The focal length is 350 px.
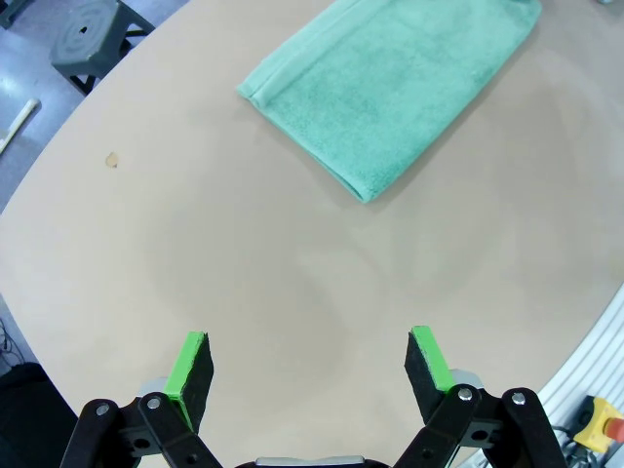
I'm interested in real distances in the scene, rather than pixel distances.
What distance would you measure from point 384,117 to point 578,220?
0.24m

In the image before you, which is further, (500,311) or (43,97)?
(43,97)

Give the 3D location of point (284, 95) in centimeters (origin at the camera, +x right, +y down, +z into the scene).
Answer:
(-2.6, -14.2, 32.7)

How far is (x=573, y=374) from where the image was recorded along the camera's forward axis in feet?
1.40

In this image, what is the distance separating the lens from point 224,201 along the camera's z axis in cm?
32.6

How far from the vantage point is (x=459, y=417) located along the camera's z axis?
0.08 metres

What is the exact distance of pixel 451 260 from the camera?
0.31 meters

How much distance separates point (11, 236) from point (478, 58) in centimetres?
59.9

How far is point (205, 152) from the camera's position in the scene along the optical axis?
32.9cm

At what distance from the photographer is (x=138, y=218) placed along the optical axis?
33.1 cm

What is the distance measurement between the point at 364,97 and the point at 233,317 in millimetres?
244

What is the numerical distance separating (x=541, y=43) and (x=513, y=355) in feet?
1.19

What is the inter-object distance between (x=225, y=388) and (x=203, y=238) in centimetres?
14.8

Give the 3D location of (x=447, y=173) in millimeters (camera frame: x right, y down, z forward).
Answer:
(130, -63, 316)

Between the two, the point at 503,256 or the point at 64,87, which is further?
the point at 64,87

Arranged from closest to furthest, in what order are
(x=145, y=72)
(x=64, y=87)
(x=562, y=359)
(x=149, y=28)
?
(x=562, y=359), (x=145, y=72), (x=149, y=28), (x=64, y=87)

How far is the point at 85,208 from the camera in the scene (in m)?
0.34

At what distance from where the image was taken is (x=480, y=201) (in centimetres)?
31.3

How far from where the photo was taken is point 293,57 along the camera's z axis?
32.8 cm

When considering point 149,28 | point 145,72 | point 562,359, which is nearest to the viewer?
point 562,359

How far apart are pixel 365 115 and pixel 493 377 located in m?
0.29

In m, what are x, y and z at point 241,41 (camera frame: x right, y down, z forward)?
(-0.074, -0.212, 0.333)
